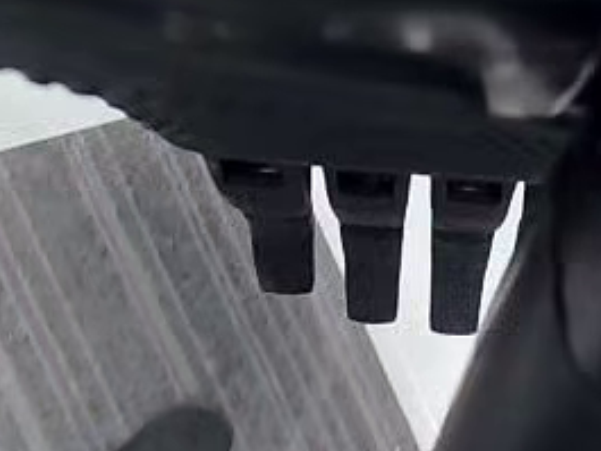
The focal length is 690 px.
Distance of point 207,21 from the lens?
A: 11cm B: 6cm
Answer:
B
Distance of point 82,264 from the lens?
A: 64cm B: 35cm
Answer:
A
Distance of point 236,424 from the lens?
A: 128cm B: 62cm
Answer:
B
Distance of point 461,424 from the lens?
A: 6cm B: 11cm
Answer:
A
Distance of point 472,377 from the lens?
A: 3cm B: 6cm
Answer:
B
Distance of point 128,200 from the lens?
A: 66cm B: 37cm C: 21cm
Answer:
A
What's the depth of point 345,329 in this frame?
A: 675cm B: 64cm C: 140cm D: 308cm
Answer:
B
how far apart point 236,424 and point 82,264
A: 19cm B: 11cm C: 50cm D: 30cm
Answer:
A
